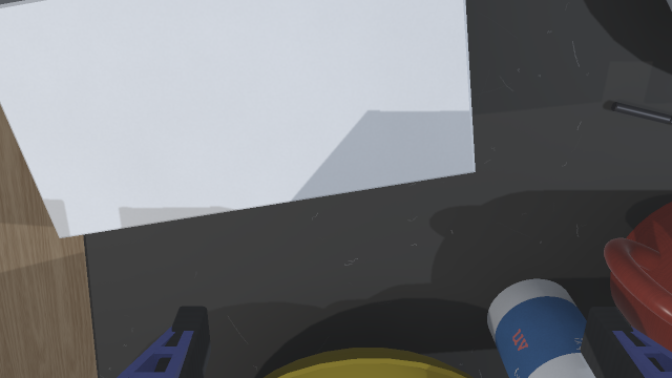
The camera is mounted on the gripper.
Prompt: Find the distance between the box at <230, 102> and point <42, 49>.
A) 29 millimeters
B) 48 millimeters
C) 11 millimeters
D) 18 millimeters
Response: B

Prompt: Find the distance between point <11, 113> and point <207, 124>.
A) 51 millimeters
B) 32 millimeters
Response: A

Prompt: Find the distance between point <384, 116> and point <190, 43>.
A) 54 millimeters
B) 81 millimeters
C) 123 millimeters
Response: A

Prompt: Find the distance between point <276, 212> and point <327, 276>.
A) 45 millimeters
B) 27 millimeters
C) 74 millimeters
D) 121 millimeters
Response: A

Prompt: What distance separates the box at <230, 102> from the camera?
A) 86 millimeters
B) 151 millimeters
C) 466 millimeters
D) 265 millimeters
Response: B

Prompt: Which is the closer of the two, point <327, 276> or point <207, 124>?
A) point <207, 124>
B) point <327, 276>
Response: A

